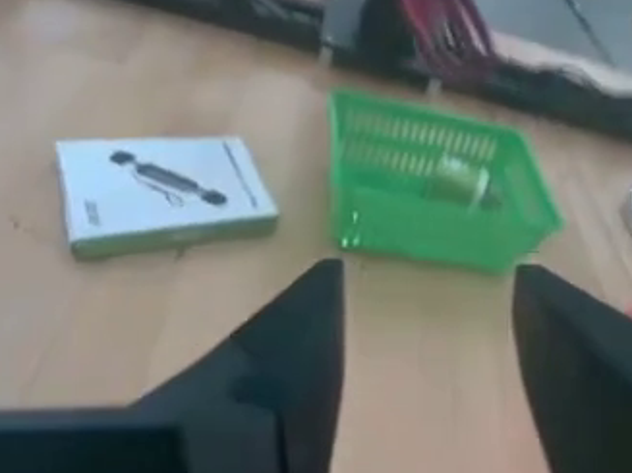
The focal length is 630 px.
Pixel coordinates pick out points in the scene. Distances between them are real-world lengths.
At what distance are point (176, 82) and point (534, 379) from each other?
17.99 inches

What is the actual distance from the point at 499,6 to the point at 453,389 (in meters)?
3.353

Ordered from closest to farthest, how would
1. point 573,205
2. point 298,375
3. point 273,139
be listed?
point 298,375 → point 273,139 → point 573,205

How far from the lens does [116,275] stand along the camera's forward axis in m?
0.352

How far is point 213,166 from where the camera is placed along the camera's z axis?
41.1 centimetres

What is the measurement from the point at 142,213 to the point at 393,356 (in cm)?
16.4

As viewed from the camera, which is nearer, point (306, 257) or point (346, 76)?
point (306, 257)

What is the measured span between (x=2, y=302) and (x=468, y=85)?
0.445 metres

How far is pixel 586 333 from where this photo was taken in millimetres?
75

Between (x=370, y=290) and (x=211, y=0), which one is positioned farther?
(x=211, y=0)

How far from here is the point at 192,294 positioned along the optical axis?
35.3 centimetres

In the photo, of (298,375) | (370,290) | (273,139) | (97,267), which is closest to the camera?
(298,375)

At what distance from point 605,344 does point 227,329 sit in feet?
0.935

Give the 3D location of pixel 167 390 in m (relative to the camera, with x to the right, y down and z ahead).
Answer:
(-0.015, 0.015, 0.065)

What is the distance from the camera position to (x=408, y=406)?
1.096 feet

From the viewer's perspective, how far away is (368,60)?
1.921 ft

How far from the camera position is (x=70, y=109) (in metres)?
0.445

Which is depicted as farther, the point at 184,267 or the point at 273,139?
the point at 273,139

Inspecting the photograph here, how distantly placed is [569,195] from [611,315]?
481mm

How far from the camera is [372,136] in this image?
455 mm

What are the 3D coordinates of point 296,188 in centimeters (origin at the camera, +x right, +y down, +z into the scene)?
(-1.2, -3.4, 44.2)

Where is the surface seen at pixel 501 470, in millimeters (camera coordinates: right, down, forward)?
(96, 120, 319)

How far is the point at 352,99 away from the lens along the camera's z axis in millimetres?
434
